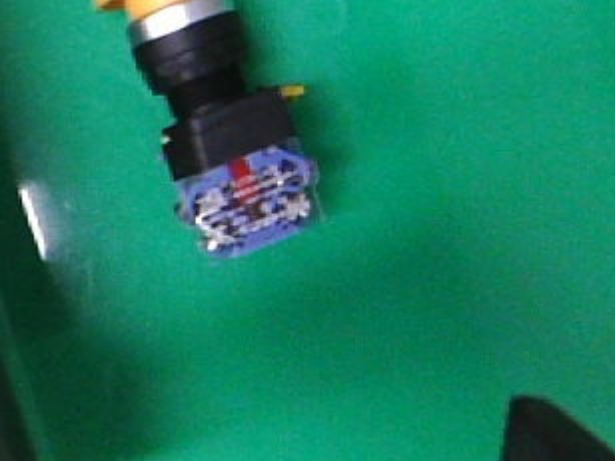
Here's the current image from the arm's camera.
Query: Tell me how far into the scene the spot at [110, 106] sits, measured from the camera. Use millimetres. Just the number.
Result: 264
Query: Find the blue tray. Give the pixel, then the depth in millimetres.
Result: Not visible.
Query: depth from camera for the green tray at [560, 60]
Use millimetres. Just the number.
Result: 283
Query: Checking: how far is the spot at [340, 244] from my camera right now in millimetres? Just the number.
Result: 275
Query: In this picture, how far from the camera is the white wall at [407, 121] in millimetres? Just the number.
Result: No white wall in view.
